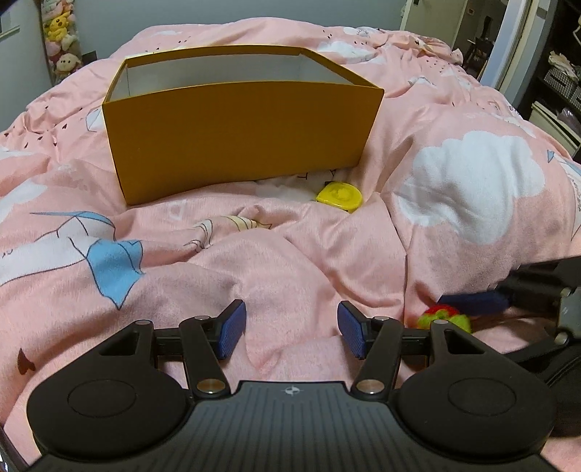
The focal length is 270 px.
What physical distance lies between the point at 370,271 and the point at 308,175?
17.3 cm

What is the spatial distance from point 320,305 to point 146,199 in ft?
0.66

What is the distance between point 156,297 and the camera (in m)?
0.12

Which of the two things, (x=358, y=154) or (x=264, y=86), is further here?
(x=358, y=154)

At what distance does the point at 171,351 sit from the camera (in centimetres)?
8.3

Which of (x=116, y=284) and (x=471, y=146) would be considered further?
(x=471, y=146)

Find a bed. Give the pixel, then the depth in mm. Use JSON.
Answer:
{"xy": [453, 120], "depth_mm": 239}

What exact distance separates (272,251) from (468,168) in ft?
0.60

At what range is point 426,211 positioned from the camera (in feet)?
0.73

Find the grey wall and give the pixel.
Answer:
[217,14]

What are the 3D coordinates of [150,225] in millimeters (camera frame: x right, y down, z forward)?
(-116, -15, 202)

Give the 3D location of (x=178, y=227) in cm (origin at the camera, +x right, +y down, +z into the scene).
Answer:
(-9.4, -1.3, 21.3)

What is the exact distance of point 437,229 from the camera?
0.21 m

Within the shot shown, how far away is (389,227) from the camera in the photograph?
0.23 meters

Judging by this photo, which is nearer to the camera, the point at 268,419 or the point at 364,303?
the point at 268,419

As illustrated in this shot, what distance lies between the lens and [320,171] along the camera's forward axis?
0.34 m

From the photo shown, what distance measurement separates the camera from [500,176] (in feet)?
0.57

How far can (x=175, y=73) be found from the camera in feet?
1.07

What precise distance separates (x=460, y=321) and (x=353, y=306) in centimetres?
8.6
